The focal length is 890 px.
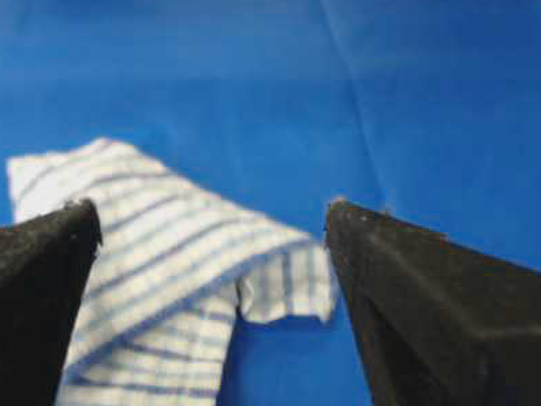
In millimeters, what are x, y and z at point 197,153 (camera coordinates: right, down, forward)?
(-46, -31, 556)

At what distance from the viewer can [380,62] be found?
0.637 meters

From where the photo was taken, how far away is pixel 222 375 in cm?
45.4

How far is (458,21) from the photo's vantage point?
2.222 feet

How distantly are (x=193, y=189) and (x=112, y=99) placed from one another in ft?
0.365

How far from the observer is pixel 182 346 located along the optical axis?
0.456m

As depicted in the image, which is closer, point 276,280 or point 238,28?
point 276,280

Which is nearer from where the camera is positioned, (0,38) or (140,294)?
(140,294)

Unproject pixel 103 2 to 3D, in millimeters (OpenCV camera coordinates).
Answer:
(-124, -149, 648)

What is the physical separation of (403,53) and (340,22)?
0.054 metres

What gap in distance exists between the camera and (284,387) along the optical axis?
45.5 cm

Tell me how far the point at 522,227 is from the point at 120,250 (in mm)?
246

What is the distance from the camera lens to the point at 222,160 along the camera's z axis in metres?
0.554

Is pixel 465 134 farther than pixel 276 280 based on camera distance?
Yes

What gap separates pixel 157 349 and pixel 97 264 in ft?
0.176

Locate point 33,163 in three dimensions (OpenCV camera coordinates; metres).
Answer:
(-0.133, -0.022, 0.494)

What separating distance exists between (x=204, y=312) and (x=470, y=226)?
0.179m

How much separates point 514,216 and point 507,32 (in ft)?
0.605

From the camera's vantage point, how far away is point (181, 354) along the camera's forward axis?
1.485ft

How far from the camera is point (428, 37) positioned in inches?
25.99

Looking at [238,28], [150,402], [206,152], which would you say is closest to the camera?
[150,402]

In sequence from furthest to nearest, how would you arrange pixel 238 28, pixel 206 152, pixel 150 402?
pixel 238 28, pixel 206 152, pixel 150 402

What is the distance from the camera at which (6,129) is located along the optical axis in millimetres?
550
